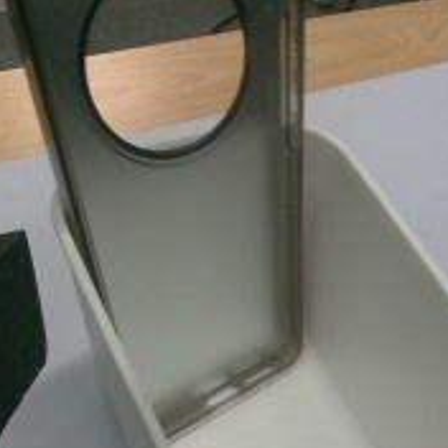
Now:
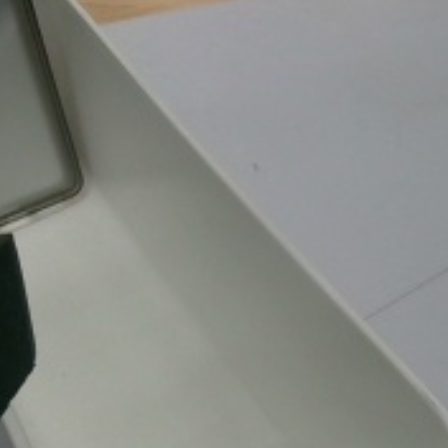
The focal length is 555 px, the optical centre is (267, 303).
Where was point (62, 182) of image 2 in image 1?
[274, 340]
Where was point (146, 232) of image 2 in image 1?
[393, 447]
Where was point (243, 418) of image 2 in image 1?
out of view
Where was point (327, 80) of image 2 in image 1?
out of view
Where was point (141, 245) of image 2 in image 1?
out of view
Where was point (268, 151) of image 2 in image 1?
out of view
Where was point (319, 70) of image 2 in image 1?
out of view
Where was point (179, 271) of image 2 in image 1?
out of view
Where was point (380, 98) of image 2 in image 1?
out of view
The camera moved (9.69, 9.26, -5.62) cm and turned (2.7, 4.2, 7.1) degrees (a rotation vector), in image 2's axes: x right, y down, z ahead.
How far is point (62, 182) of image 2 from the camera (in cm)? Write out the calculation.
In image 1: (274, 340)
Lens distortion: small
With the camera's turn undone = (274, 340) rotated by (-2.7, -4.2, -7.1) degrees = (239, 368)
Shift in y = 368 − 182 = 186 px
Pixels from centre = 368 − 303 = 65 px
Depth = (focal length × move down − pixels from centre × move ahead) / shift = (555 × 9.26 − 65 × (-5.62)) / 186 = (5139.3 − (-365.3)) / 186 = 5504.6 / 186 = 29.6 cm
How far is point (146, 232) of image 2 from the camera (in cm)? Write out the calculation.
In image 1: (393, 447)
Lens distortion: small
With the camera's turn undone = (393, 447) rotated by (-2.7, -4.2, -7.1) degrees = (371, 459)
Shift in y = 459 − 232 = 227 px
Pixels from centre = 459 − 303 = 156 px
Depth = (focal length × move down − pixels from centre × move ahead) / shift = (555 × 9.26 − 156 × (-5.62)) / 227 = (5139.3 − (-876.72)) / 227 = 6016.02 / 227 = 26.5 cm
